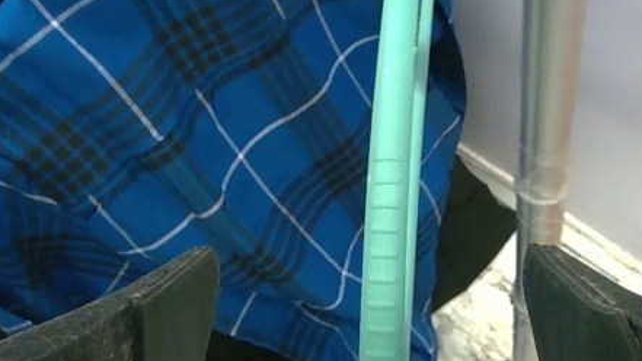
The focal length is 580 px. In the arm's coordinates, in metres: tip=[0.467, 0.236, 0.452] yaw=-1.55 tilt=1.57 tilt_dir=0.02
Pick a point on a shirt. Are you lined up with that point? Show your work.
Shirt: pixel (159, 101)
Where the gripper would land if lowered straight down: (371, 254)
Offset right in the picture ≈ -0.143 m
Offset up in the picture ≈ 0.180 m
Picture right, in the arm's axes = (cos(yaw), sin(yaw)) = (cos(-1.55), sin(-1.55)) = (0.021, -1.000)
Picture up, in the arm's axes = (-sin(yaw), cos(yaw)) = (1.000, 0.021)
Move = offset right × picture right + offset up × picture up = -0.143 × (0.021, -1.000) + 0.180 × (1.000, 0.021) = (0.177, 0.147) m
Target = tip + move = (0.467, 0.236) + (0.177, 0.147) = (0.644, 0.383) m
Distance to move = √(0.177² + 0.147²) = 0.230 m
Lined up (within 0.02 m)? 0.230 ≥ 0.02, so no
